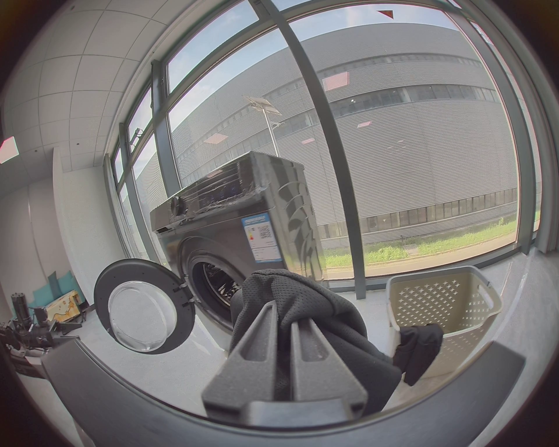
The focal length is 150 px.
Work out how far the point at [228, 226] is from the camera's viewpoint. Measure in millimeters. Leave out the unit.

351

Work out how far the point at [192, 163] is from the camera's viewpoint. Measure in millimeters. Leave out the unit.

1246

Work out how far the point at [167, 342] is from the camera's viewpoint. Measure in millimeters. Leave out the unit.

448

